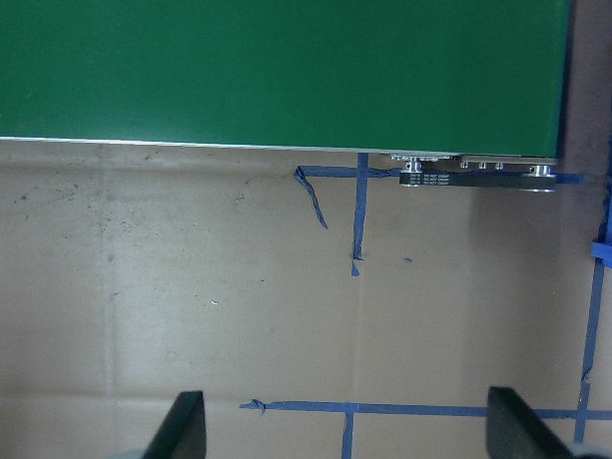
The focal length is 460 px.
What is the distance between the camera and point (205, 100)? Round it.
Point (205, 100) sits about 15 inches away.
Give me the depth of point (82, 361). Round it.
That's 19 inches.
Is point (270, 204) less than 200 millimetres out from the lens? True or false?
false
